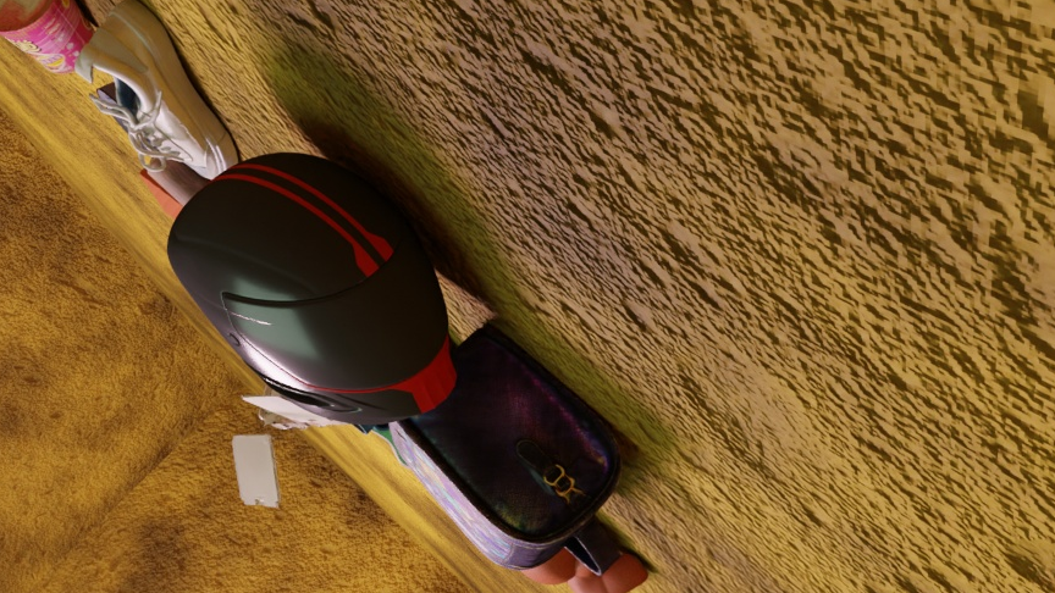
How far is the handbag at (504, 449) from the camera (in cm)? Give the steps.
Endpoints: (447, 398), (620, 555)
Physical span ≈ 20.4 cm
Span in the image = √((620 − 447)² + (555 − 398)²) = 234 px
Focal length ≈ 1120 px
Distance = focal length × physical span ÷ span in the image = 1120 × 20.4 ÷ 234 = 97.6 cm
